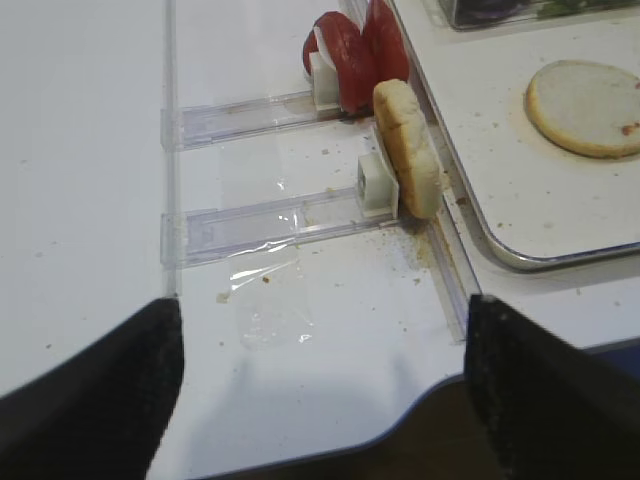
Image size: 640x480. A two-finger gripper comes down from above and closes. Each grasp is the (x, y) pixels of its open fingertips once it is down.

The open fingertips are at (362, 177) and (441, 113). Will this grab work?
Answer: Yes

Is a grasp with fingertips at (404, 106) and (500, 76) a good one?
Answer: No

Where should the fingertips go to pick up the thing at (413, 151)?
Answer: [[347, 153], [448, 119]]

